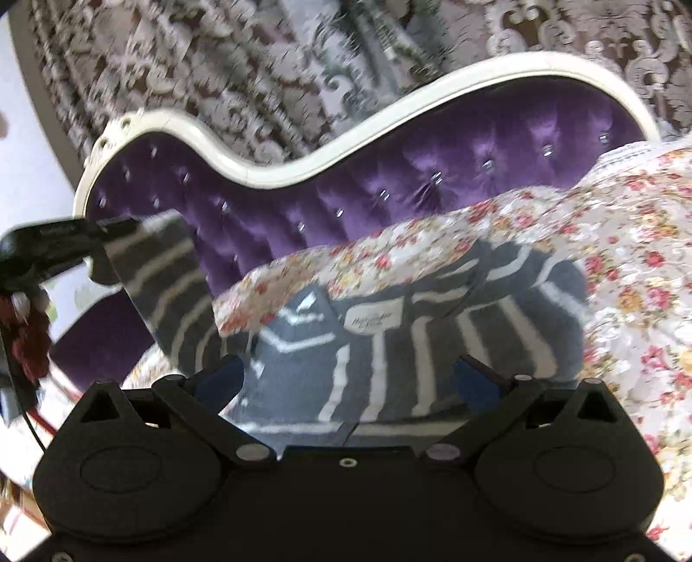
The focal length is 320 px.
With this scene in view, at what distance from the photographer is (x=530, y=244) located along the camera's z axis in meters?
0.305

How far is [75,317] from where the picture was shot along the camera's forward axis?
25.92 inches

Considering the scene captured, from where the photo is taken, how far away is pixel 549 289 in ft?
0.757

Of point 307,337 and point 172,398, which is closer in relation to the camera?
point 172,398

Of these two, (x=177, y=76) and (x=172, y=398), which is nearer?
(x=172, y=398)

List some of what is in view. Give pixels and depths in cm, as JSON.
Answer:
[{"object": "sweater", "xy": [433, 329], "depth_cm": 26.4}, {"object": "purple tufted headboard", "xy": [389, 173], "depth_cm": 47.8}]

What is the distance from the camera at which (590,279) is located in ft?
0.727

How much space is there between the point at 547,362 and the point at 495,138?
1.098ft

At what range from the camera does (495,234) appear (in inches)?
13.72

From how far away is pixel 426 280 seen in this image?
0.338m

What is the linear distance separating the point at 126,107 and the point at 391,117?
0.685 meters

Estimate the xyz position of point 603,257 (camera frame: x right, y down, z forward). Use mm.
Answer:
(234, -24, 229)

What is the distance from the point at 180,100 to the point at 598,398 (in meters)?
0.834

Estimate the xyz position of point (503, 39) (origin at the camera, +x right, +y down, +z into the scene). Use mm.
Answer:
(221, -353, 326)

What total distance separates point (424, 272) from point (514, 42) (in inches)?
14.71

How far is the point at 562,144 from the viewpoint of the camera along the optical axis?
0.345m

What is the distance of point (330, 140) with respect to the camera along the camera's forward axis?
1.772 feet

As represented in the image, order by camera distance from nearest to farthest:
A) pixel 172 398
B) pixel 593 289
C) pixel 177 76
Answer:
pixel 172 398
pixel 593 289
pixel 177 76
